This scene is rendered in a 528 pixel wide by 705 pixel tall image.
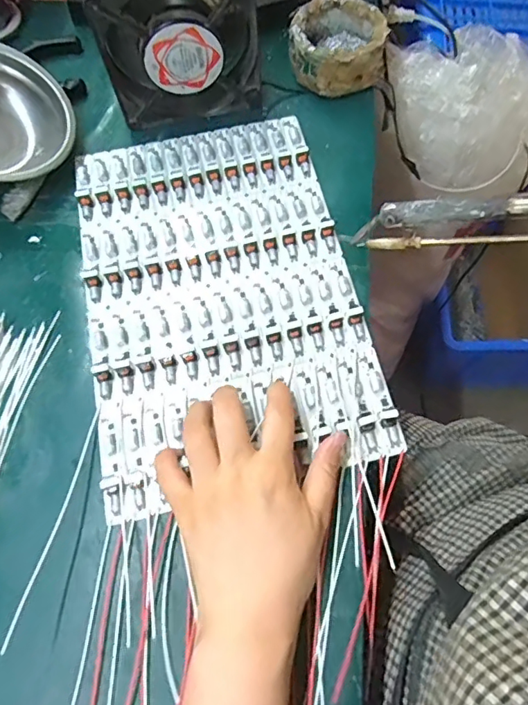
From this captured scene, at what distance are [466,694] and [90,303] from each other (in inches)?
12.67

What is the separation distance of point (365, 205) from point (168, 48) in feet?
0.63

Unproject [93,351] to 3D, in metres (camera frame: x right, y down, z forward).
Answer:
(-0.120, -0.001, 0.373)

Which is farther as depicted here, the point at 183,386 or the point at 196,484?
the point at 183,386

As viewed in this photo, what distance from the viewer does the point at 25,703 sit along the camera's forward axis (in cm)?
30.4

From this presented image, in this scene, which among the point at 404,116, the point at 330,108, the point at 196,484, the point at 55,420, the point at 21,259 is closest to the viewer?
the point at 196,484

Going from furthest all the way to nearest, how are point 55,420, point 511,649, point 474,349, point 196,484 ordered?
point 474,349 > point 55,420 > point 196,484 > point 511,649

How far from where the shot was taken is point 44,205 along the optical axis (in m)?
0.43

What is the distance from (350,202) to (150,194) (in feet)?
0.53

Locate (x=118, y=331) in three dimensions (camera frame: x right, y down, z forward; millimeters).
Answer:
(-104, -15, 378)

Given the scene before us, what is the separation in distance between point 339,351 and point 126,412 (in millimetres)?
152

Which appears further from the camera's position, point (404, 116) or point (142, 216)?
point (404, 116)

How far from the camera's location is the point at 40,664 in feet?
1.02

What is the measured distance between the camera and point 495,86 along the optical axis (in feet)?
2.04

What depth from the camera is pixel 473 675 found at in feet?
0.64

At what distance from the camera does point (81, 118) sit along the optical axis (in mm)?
456

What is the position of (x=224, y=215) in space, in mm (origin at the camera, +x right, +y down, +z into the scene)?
(-31, -109, 410)

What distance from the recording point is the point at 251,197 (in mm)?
416

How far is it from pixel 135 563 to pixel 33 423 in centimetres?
11.5

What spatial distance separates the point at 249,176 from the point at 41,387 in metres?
0.23

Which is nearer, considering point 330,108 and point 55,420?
point 55,420

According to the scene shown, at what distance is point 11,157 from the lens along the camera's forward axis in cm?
43.3

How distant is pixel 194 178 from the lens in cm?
41.7
